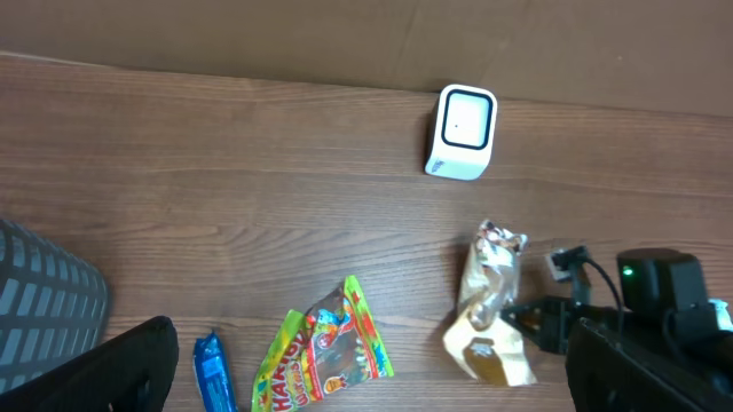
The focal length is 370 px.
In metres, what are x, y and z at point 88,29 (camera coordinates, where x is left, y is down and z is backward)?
(0.404, -0.256, -0.529)

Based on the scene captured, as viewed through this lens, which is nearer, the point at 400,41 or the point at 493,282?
the point at 493,282

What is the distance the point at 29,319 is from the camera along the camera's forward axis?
310 mm

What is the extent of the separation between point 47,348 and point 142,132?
0.326m

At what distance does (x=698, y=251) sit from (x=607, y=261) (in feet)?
0.587

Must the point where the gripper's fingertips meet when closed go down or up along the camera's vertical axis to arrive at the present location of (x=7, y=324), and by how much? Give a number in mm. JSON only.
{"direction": "down", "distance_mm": 57}

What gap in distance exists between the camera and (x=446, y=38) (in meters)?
0.545

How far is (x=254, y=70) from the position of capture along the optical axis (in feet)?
1.985

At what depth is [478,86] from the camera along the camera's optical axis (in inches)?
25.31

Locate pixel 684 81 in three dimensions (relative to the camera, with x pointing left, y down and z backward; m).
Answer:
(-0.537, -0.214, -0.628)

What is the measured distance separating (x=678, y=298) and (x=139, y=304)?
0.611 meters

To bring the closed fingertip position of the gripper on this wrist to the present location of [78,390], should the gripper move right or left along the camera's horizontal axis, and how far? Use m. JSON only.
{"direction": "left", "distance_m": 0.046}

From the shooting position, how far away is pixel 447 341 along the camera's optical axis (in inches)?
19.42

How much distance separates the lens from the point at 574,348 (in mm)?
77

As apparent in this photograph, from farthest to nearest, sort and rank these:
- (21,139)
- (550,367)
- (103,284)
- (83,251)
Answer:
1. (21,139)
2. (83,251)
3. (103,284)
4. (550,367)

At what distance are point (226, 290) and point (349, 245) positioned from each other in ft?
0.587

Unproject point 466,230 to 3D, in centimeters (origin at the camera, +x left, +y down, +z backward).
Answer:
(-15.1, 3.6, -57.7)

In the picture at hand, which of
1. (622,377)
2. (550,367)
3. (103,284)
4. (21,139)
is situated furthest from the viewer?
(21,139)

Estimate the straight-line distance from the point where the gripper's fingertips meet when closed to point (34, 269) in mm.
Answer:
363

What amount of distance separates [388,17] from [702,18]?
43.0 cm

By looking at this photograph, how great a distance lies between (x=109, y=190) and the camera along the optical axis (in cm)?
51.8

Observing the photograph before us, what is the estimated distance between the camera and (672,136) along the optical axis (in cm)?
70.0

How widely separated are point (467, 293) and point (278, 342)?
26.2 cm

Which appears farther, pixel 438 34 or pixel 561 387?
pixel 438 34

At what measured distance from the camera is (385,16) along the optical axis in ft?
1.669

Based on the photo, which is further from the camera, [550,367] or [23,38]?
[23,38]

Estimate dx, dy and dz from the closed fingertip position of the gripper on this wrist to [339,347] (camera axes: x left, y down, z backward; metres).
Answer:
(0.035, 0.137, -0.356)
